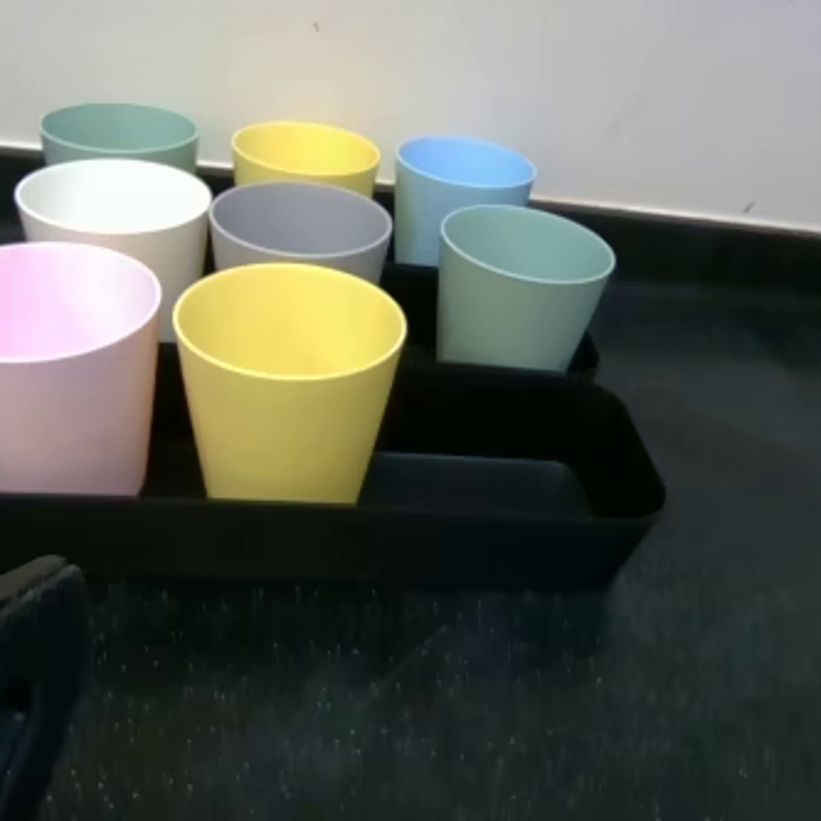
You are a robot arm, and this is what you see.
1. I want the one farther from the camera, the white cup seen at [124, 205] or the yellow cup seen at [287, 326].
The white cup.
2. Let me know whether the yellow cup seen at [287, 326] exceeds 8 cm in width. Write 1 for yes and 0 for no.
0
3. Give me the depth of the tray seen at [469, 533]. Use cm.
27.9 cm.
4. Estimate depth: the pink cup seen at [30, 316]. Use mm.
286 mm.
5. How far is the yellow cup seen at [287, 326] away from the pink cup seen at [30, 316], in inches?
3.6 in.
